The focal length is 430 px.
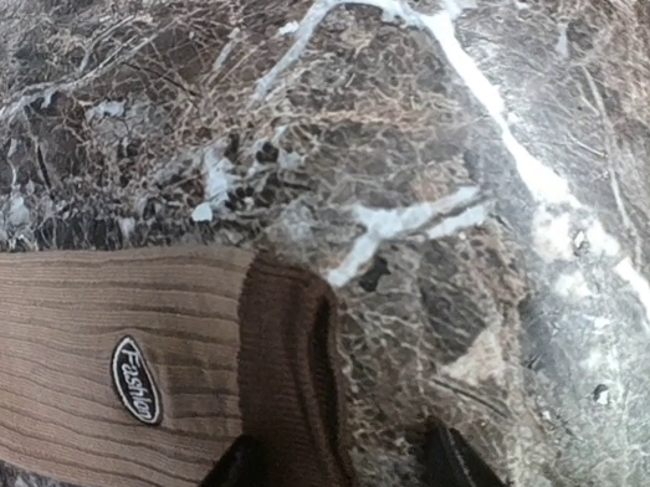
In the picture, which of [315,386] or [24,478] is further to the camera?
[24,478]

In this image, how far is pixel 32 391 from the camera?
11.3cm

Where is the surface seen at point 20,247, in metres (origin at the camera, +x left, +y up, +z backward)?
(0.105, -0.003, -0.121)

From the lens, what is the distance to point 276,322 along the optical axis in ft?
0.328

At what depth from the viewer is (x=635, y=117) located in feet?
0.287

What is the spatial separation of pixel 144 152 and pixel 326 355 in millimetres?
75

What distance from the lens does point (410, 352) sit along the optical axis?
0.098 meters

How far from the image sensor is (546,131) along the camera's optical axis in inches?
3.64

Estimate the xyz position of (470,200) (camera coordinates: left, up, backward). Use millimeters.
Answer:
(-34, 10, -96)

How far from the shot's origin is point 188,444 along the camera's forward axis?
0.342 ft

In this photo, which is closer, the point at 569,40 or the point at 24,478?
the point at 569,40

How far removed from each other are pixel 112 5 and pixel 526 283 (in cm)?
15.2

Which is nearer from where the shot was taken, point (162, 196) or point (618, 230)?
point (618, 230)

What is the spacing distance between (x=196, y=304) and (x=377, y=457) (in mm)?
60

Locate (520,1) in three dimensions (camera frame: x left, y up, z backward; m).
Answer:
(-0.052, 0.065, -0.094)

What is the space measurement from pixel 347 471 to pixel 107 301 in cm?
8.1

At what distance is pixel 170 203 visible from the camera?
0.361ft

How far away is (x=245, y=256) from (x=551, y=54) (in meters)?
0.095

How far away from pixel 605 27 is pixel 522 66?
0.031 metres

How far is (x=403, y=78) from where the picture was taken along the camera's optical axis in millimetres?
99

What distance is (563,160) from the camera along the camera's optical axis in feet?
0.301
